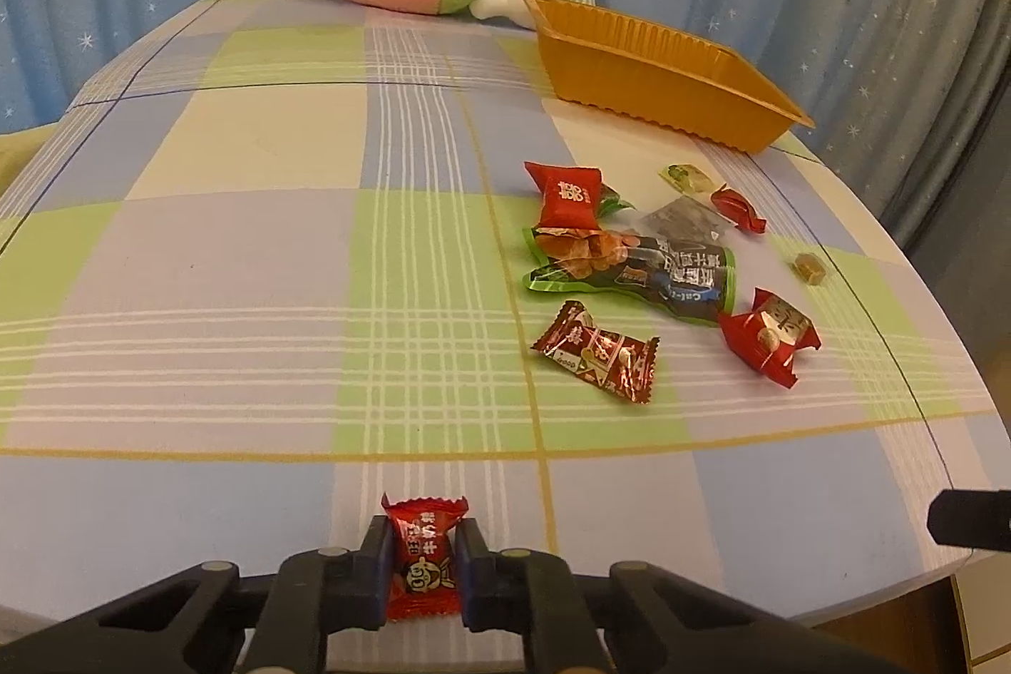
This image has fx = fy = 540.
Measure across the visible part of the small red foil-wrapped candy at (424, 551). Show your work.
Physical span ≈ 3.6 cm
Edges: (424, 497), (424, 616)
Apparent span = 616 - 497 = 119 px
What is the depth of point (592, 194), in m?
0.279
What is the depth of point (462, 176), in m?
0.314
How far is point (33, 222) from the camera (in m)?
0.257
